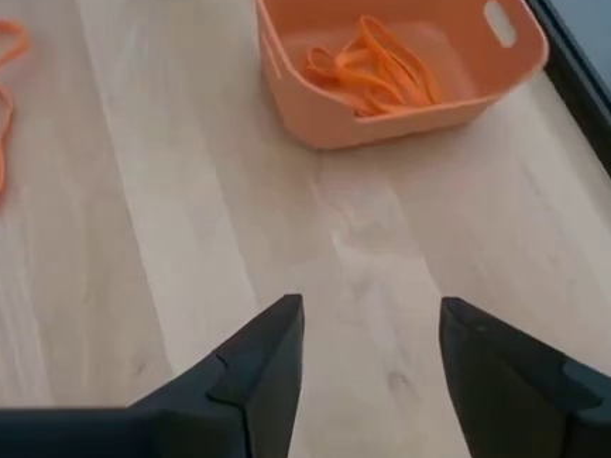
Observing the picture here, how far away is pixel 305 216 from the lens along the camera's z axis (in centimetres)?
24.7

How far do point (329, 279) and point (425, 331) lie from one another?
2.22 inches

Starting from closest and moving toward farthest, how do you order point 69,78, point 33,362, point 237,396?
point 237,396 < point 33,362 < point 69,78

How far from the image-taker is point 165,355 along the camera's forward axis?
8.17 inches

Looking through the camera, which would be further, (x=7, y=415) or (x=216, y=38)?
(x=216, y=38)

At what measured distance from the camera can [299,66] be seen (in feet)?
0.91

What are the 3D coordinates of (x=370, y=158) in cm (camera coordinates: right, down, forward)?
(3.9, -4.2, 26.9)

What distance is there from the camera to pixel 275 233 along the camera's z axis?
0.787ft

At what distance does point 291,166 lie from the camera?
0.26 meters

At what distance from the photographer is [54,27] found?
10.46 inches

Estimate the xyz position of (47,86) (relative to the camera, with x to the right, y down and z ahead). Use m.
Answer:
(-0.137, -0.076, 0.250)

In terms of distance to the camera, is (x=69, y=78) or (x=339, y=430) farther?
(x=69, y=78)

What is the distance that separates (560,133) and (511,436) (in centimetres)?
29.3

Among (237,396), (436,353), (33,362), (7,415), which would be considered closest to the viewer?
(7,415)

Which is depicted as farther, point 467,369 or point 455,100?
point 455,100

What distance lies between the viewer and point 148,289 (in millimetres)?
217

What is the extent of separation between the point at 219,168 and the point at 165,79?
64 mm

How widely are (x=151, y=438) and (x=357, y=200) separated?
0.23 metres

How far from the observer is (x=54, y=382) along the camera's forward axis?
0.642 feet

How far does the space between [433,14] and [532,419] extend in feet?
0.99

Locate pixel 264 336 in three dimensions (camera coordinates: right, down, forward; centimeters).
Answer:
(-0.7, 1.9, 8.1)

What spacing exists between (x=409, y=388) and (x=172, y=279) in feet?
0.41

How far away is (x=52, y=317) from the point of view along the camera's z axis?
8.10 inches
